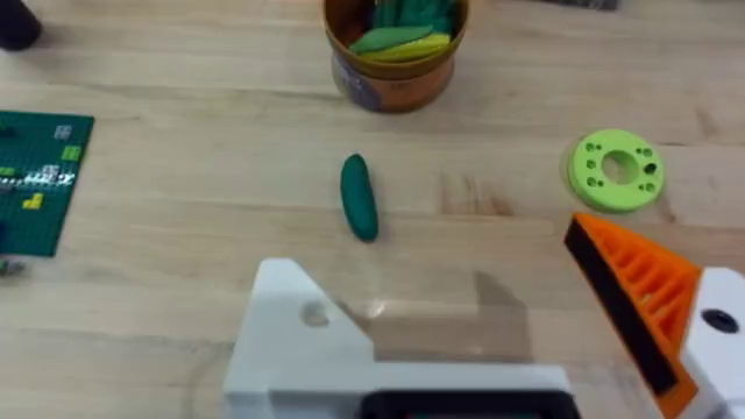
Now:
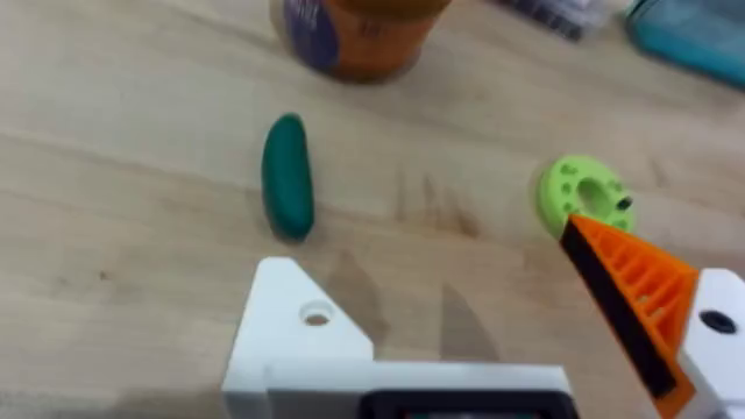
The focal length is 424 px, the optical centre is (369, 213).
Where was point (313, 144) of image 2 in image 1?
[375, 168]
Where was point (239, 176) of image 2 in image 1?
[328, 202]
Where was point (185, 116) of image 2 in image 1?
[289, 167]
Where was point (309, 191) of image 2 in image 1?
[371, 208]
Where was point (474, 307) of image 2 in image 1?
[508, 272]
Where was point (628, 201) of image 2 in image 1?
[653, 166]
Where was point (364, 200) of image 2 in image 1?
[416, 203]
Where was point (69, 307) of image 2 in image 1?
[247, 298]
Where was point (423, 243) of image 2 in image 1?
[464, 228]
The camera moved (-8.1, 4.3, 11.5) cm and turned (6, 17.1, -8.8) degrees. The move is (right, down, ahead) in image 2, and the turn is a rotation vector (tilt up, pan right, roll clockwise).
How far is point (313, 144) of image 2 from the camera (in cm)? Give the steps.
In image 1: (375, 168)
Lens distortion: small
Without the rotation = (375, 168) rotated by (-6, -17.1, 8.8) degrees = (250, 203)
Parallax in x = 250 - 313 = -63 px
Pixels from centre = 250 - 369 = -119 px
Depth = (focal length · move right - pixels from centre · move ahead) / parallax = (424 · (-8.1) - (-119) · 11.5) / (-63) = (-3434.4 - (-1368.5)) / (-63) = -2065.9 / (-63) = 32.8 cm
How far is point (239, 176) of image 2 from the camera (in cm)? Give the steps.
In image 1: (328, 202)
Lens distortion: small
Without the rotation = (328, 202) rotated by (-6, -17.1, 8.8) degrees = (191, 231)
Parallax in y = 231 - 176 = 55 px
Pixels from centre = 231 - 213 = 18 px
Depth = (focal length · move down - pixels from centre · move ahead) / parallax = (424 · 4.3 - 18 · 11.5) / 55 = (1823.2 - 207) / 55 = 1616.2 / 55 = 29.4 cm
